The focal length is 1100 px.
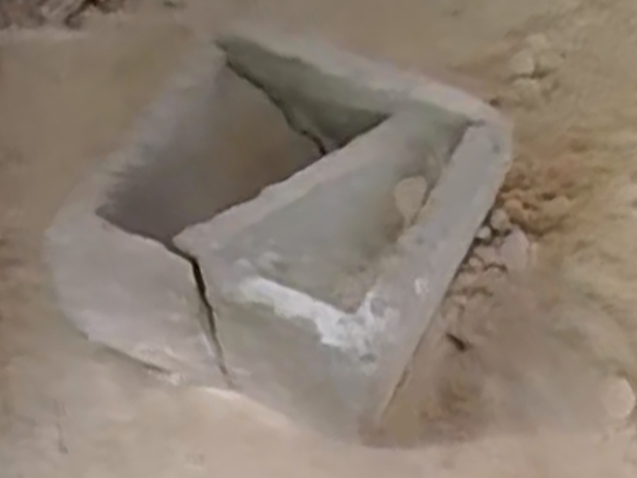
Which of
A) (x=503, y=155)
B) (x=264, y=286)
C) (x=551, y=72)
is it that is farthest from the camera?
(x=551, y=72)

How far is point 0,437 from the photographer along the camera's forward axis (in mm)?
622

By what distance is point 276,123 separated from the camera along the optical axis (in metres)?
0.69

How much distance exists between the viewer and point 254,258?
587mm

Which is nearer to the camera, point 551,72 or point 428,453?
point 428,453

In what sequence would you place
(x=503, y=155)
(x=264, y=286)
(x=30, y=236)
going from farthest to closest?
(x=30, y=236) → (x=503, y=155) → (x=264, y=286)

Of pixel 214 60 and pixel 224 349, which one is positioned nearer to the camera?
pixel 224 349

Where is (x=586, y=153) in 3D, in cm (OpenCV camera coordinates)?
(17.4, -5.6, 72.7)

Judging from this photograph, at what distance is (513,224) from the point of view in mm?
692

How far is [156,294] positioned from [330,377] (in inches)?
3.97

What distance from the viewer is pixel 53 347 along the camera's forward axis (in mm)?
659

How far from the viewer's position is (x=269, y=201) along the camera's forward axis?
1.989ft

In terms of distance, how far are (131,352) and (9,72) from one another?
270 millimetres

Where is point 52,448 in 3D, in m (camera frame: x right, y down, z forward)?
(-0.150, 0.119, 0.614)

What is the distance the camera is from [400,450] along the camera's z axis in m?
0.62

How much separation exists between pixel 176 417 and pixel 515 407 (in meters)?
0.19

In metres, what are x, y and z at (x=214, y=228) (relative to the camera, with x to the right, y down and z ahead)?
(-0.056, -0.006, 0.589)

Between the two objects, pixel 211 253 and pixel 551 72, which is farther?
pixel 551 72

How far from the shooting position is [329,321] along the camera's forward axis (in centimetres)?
55.0

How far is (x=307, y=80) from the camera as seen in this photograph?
2.238 feet

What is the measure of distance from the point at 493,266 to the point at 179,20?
0.33 metres

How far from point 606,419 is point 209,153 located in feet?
0.90

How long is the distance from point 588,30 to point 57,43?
15.22 inches
